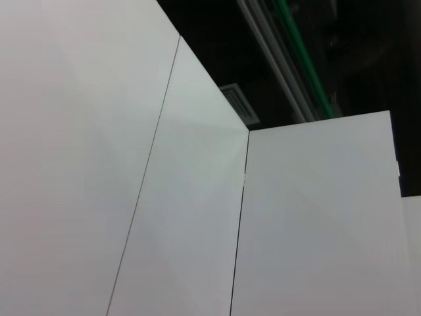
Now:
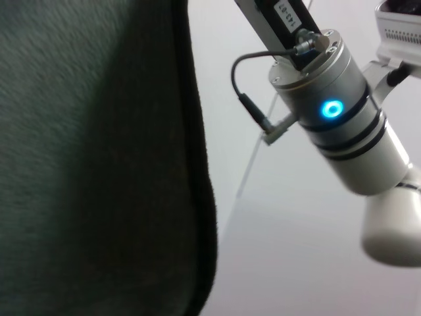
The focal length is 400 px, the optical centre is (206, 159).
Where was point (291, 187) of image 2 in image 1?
out of view
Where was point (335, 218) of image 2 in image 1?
out of view
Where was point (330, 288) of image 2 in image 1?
out of view
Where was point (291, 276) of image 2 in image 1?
out of view
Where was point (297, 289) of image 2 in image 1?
out of view
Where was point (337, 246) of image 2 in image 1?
out of view
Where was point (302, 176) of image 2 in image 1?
out of view
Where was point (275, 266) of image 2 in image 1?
out of view
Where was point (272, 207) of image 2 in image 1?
out of view
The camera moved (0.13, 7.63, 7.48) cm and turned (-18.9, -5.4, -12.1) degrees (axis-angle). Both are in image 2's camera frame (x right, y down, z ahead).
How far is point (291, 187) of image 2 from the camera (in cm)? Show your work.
Match in image 1: out of view, so can't triangulate
Depth by eye ≈ 90.6 cm
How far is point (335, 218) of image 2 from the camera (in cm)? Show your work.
Match in image 1: out of view, so can't triangulate
Depth by eye ≈ 84.4 cm
